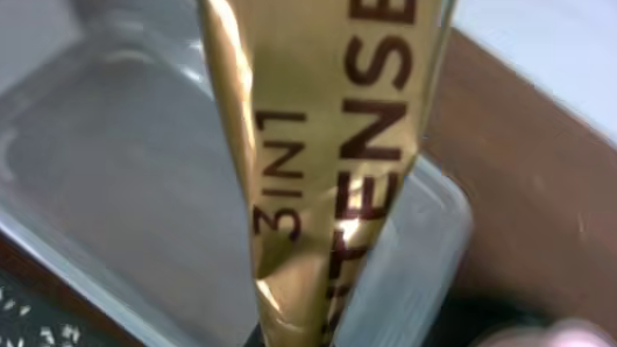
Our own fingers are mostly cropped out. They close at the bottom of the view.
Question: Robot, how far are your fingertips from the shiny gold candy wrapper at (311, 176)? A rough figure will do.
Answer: It measures 53 millimeters.

